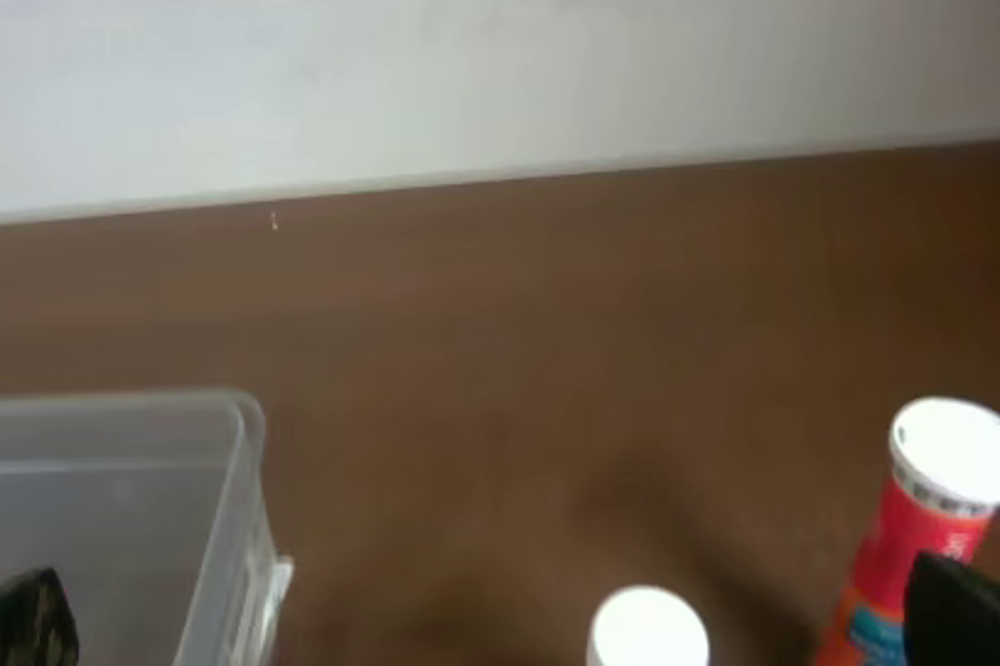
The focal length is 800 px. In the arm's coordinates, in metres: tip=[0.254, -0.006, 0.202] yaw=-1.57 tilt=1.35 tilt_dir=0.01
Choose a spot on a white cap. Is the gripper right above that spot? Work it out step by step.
White cap: at (649, 637)
Where the gripper would land: below the picture
Error right in the picture: about 0.042 m
Error up in the picture: about 0.054 m
Picture right, in the arm's axes = (cos(yaw), sin(yaw)) = (cos(-1.57), sin(-1.57)) = (0.001, -1.000)
Picture up, in the arm's axes = (-sin(yaw), cos(yaw)) = (1.000, 0.001)
Move = error right * picture right + error up * picture up = 0.042 * (0.001, -1.000) + 0.054 * (1.000, 0.001) = (0.054, -0.042) m
Goal = tip + move = (0.254, -0.006) + (0.054, -0.042) = (0.308, -0.048) m
Length of the move = sqrt(0.054^2 + (-0.042)^2) = 0.068 m
Lined up (within 0.02 m)? 0.068 >= 0.02, so no
